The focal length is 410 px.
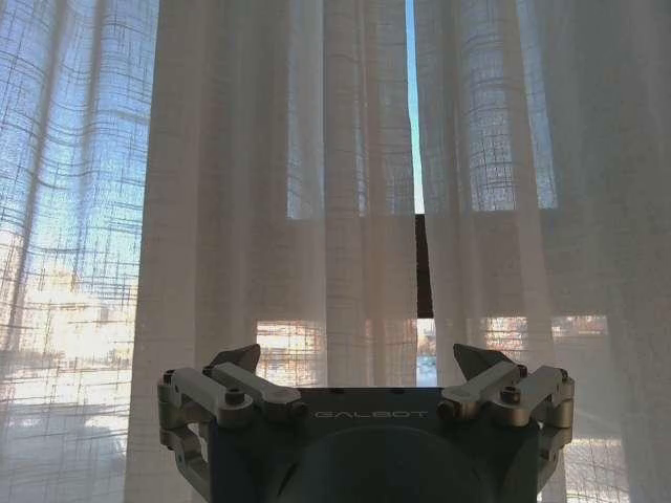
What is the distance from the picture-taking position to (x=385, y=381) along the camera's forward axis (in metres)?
0.381

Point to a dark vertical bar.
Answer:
(424, 268)
